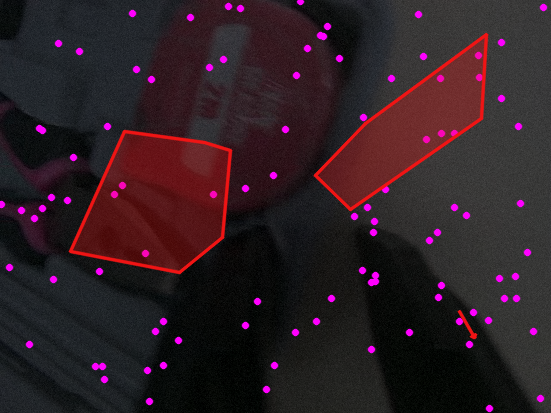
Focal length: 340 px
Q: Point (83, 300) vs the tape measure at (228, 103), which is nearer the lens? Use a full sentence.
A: Checking point (83, 300) against the tape measure at (228, 103), the one with less depth is the tape measure at (228, 103).
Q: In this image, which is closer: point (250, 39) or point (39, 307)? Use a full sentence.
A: Out of point (250, 39) and point (39, 307), closest to the camera is point (250, 39).
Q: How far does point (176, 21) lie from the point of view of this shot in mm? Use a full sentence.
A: The distance between the lens and point (176, 21) is 104 mm.
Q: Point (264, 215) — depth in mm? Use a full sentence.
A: In camera coordinates, point (264, 215) has a depth of 97 mm.
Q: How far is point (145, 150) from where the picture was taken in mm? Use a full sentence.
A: From where the picture was taken, point (145, 150) is about 105 mm away.
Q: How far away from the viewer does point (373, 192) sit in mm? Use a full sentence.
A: Point (373, 192) sits 97 mm from the camera.
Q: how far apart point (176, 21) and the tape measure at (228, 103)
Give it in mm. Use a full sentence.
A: A string stretched from point (176, 21) to the tape measure at (228, 103) would measure 36 mm.
